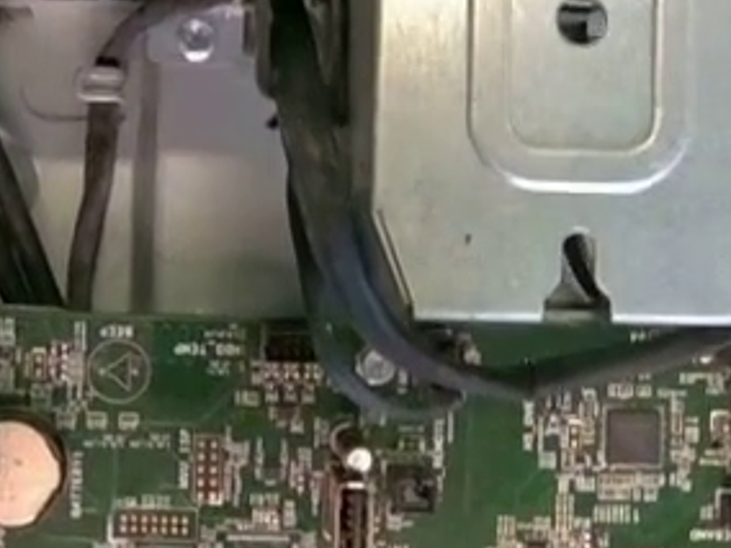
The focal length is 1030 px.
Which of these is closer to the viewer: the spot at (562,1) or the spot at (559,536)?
the spot at (562,1)
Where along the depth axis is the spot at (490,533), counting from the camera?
21.3 cm
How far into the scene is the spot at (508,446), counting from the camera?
21.2 cm
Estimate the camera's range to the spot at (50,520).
19.7 cm
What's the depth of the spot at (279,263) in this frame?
21.5 cm
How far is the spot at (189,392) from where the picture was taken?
20.0 cm
